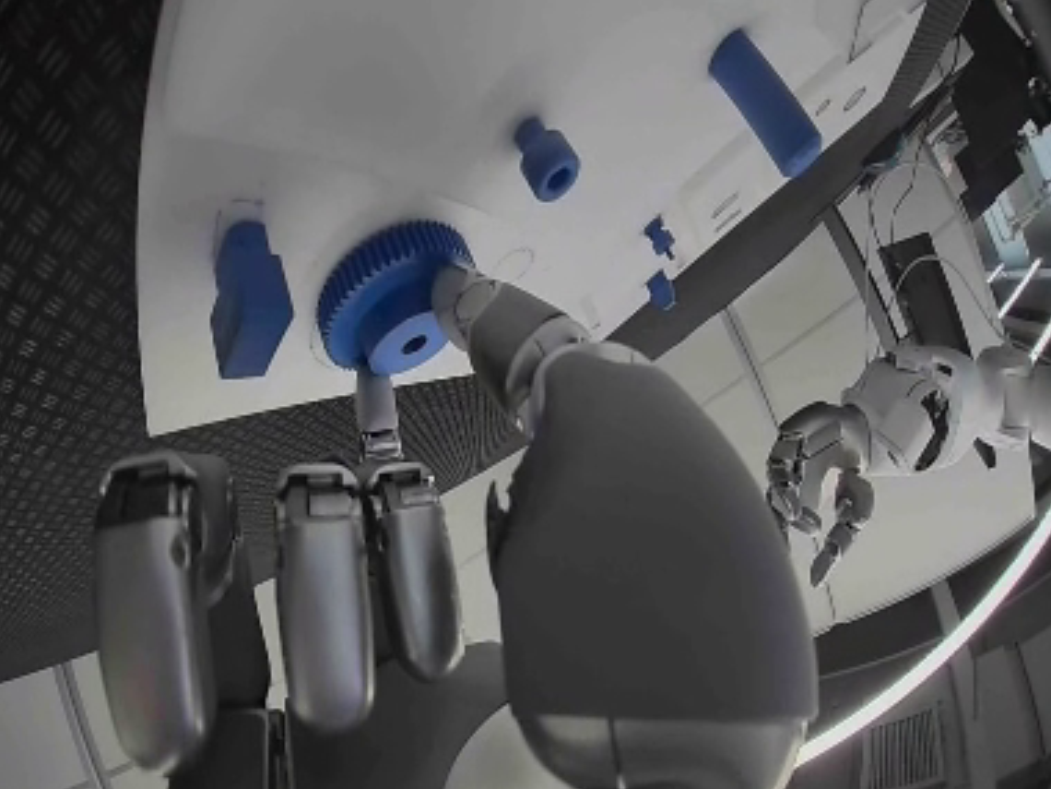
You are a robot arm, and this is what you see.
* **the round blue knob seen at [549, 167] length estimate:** 1.8 centimetres
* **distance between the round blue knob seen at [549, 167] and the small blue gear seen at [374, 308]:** 7.0 centimetres
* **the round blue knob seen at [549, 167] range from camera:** 7.9 centimetres
